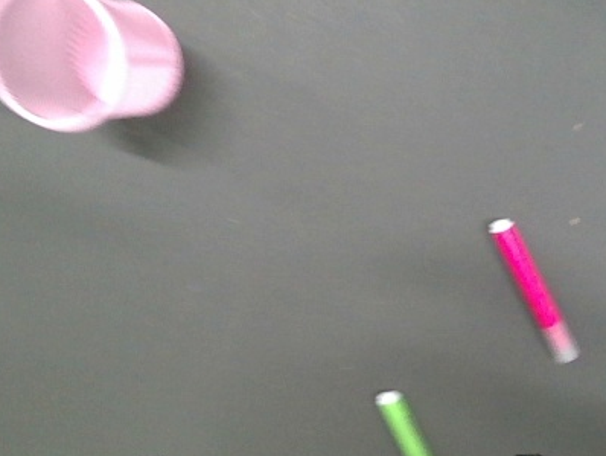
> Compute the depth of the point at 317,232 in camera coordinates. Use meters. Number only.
0.480
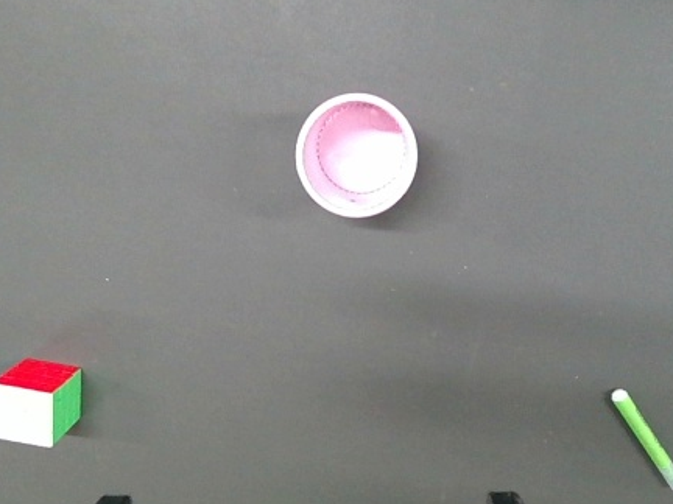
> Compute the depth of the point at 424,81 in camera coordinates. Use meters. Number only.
0.527
